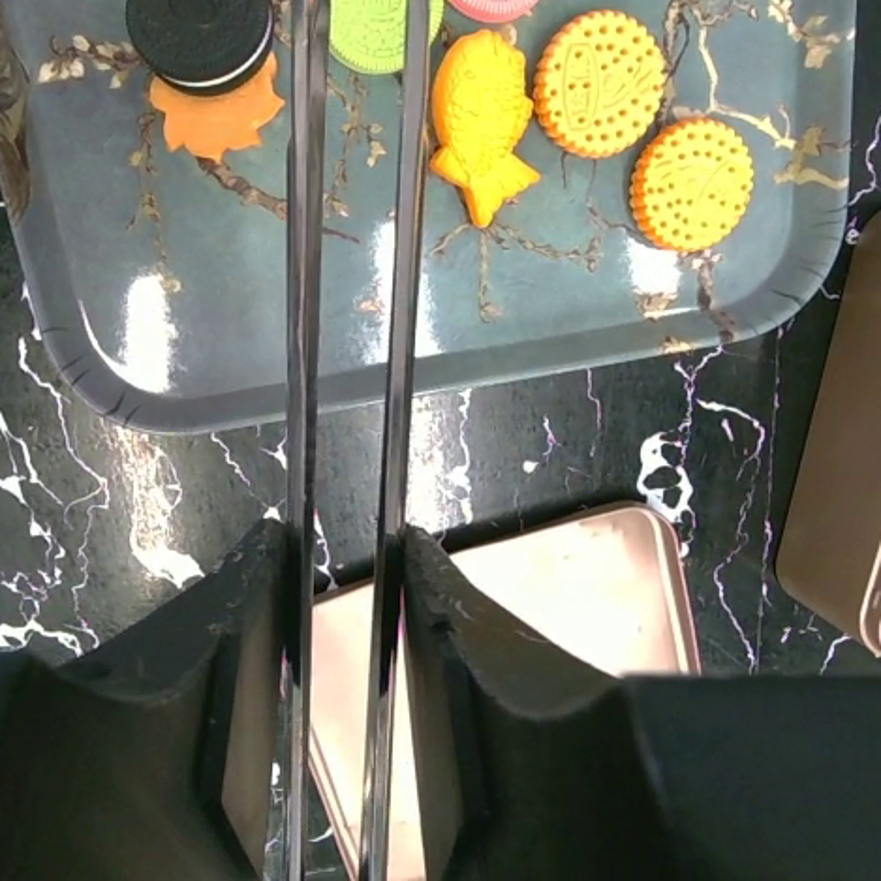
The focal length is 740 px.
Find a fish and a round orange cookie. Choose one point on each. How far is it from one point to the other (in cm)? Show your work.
Fish: pixel (481, 109), depth ≈ 25.0 cm
Round orange cookie: pixel (600, 77), depth ≈ 25.7 cm
Offset in the image plane ≈ 4.6 cm
Depth offset = 25.7 − 25.0 = 0.7 cm
Total distance = √(offset in the image plane² + depth offset²) = √(4.6² + 0.7²) = 4.7 cm
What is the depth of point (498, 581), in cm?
32.5
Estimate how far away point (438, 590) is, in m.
0.102
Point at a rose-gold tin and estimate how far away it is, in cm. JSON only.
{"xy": [863, 525], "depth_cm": 29.1}
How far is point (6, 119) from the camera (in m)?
0.243
